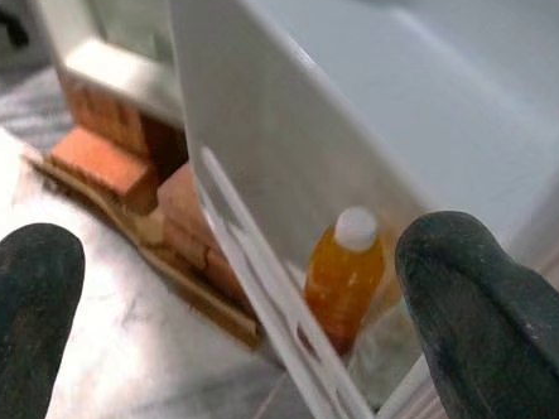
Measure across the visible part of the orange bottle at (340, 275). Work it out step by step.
Real size: about 5.4 cm
Edge pixels: (310, 263), (374, 290)
Apparent size = sqrt((374 - 310)^2 + (290 - 263)^2) = 69 px
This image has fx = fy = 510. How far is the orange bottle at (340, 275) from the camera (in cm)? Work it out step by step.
Distance = focal length * real size / apparent size = 510 * 5.4 / 69 = 39.9 cm
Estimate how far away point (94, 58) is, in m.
0.886
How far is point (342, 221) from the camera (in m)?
0.367
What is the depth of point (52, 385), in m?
0.091
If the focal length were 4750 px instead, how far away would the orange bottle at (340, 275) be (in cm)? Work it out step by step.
Distance = focal length * real size / apparent size = 4750 * 5.4 / 69 = 371.7 cm
